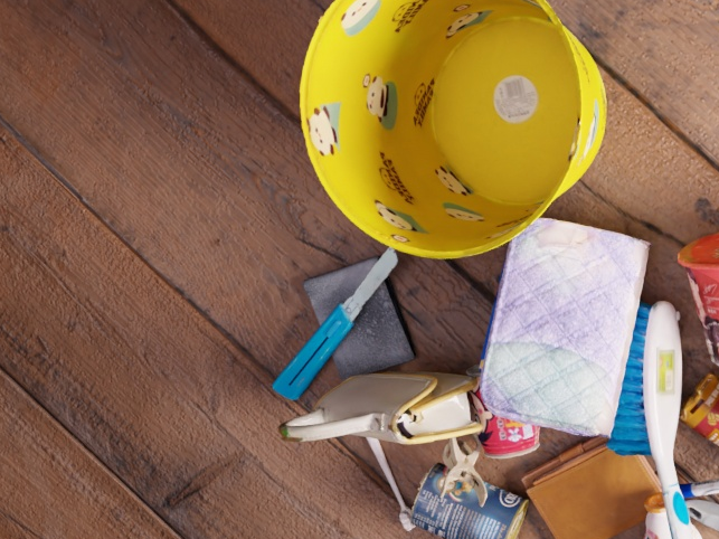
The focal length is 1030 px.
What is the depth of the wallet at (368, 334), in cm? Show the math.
Opposite edges: (340, 268), (378, 371)
True span ≈ 12.0 cm
Span in pixels = √((378 - 340)² + (371 - 268)²) = 110 px
Distance = focal length × true span / span in pixels = 1030 × 12.0 / 110 = 112.4 cm
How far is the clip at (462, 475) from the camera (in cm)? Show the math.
Opposite edges: (479, 442), (479, 506)
True span ≈ 6.7 cm
Span in pixels = 506 - 442 = 64 px
Distance = focal length × true span / span in pixels = 1030 × 6.7 / 64 = 107.8 cm
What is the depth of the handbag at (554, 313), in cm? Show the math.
Opposite edges: (584, 224), (540, 427)
True span ≈ 19.6 cm
Span in pixels = √((584 - 540)² + (427 - 224)²) = 208 px
Distance = focal length × true span / span in pixels = 1030 × 19.6 / 208 = 97.1 cm
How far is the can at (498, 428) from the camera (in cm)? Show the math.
Opposite edges: (479, 364), (495, 458)
True span ≈ 10.1 cm
Span in pixels = √((495 - 479)² + (458 - 364)²) = 95 px
Distance = focal length × true span / span in pixels = 1030 × 10.1 / 95 = 109.5 cm
